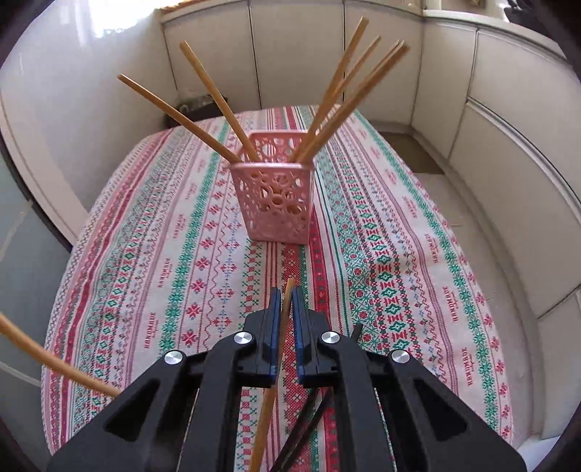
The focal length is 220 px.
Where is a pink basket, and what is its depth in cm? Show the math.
Location: (273, 189)
Opposite edges: (234, 184), (312, 188)
Span in the image = √((312 − 234)² + (188 − 184)²) = 78 px
True span ≈ 7.2 cm
Depth = focal length × true span / span in the image = 220 × 7.2 / 78 = 20.3 cm
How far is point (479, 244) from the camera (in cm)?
58.1
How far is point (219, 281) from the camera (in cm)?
22.3
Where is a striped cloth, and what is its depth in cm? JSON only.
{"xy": [164, 269], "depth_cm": 23.5}
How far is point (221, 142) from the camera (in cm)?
41.0
